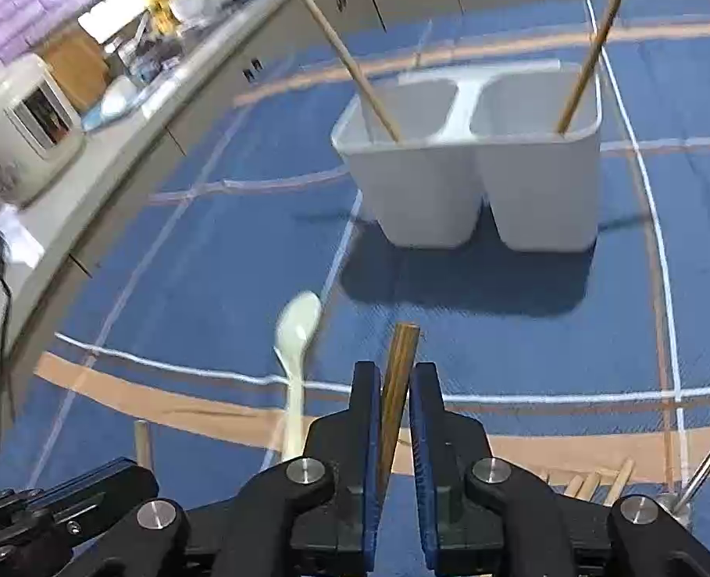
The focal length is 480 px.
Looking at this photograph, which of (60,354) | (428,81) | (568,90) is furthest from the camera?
(60,354)

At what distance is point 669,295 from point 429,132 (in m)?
0.182

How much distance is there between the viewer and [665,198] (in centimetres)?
26.7

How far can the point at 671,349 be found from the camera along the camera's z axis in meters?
0.210

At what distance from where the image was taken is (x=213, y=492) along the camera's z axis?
0.262m

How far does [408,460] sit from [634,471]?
0.113 m

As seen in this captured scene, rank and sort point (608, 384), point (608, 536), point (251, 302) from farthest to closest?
point (251, 302), point (608, 384), point (608, 536)

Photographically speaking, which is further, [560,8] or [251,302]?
[560,8]

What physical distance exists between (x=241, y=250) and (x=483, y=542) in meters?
0.357

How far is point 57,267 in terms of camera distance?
2.282 feet

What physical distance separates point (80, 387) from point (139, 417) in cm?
8.9

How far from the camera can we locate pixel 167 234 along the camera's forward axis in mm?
462

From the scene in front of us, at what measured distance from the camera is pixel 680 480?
171 millimetres

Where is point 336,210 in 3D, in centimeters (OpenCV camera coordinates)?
(-1.5, -6.2, 38.3)

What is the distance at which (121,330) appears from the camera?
391 millimetres

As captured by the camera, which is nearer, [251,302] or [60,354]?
[251,302]

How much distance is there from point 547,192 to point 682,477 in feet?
0.537

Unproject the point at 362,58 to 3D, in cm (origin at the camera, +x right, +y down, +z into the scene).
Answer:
(0.6, -29.6, 57.1)

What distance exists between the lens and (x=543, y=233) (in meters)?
0.268

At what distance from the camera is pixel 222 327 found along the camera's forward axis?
0.347m

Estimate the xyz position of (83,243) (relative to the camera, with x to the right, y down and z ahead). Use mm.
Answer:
(-480, -71, 750)

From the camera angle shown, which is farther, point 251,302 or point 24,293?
point 24,293

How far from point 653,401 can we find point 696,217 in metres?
0.133
